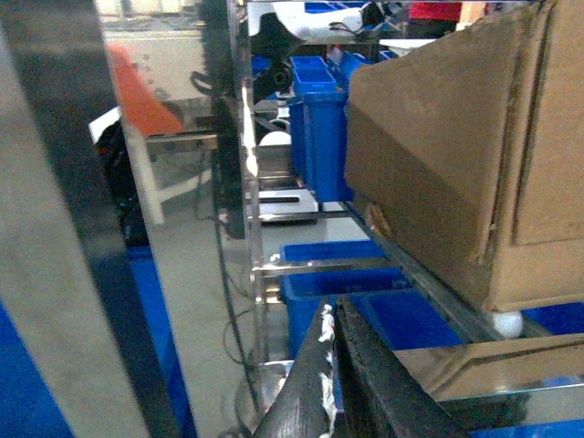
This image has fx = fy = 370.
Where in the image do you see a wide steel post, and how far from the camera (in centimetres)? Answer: (65, 229), 13 centimetres
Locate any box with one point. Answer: (474, 165)
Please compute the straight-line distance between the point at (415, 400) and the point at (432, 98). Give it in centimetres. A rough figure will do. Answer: 29 centimetres.
